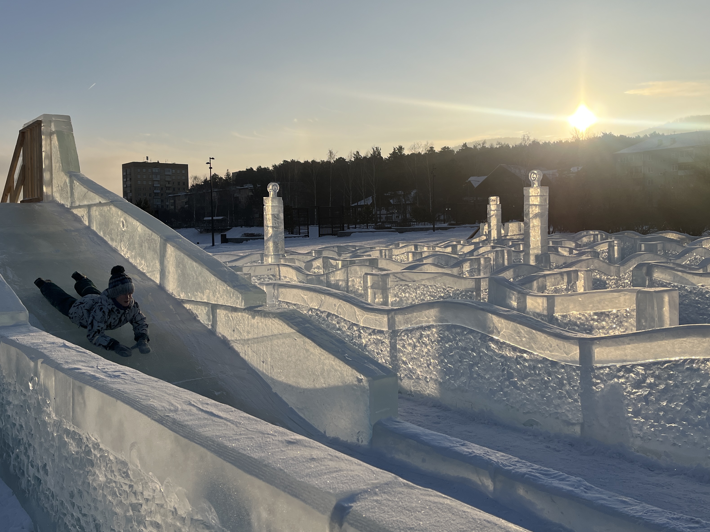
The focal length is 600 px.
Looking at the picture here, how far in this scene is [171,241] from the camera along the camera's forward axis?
794 centimetres

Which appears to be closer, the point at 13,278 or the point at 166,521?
the point at 166,521

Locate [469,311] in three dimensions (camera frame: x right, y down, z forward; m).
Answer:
(1.39, 0.55, 7.46)

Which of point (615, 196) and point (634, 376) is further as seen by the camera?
point (615, 196)

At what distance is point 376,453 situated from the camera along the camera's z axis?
5021 mm

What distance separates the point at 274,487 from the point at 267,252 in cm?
1361

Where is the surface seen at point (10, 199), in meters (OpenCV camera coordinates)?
(-7.49, -1.44, 12.62)

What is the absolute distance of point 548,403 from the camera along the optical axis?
6729 millimetres

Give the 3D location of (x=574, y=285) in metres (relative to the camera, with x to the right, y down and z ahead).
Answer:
(3.90, 0.33, 10.99)

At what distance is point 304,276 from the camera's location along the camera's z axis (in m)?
12.7

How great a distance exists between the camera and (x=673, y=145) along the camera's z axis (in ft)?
174

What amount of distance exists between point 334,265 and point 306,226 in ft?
141

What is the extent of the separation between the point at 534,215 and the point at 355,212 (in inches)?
1624

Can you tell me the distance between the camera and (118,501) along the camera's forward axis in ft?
9.48

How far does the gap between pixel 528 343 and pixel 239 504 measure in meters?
5.23

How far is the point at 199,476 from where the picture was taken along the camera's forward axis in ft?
7.65

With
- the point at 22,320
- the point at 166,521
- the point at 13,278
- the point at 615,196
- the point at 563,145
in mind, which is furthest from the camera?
the point at 563,145

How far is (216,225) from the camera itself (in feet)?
183

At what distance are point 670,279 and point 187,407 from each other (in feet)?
32.1

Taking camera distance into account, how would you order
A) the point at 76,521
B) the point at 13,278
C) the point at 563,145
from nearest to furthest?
the point at 76,521 → the point at 13,278 → the point at 563,145

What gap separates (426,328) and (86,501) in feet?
17.7

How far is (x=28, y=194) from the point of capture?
11879 millimetres

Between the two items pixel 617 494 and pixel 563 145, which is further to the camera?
pixel 563 145
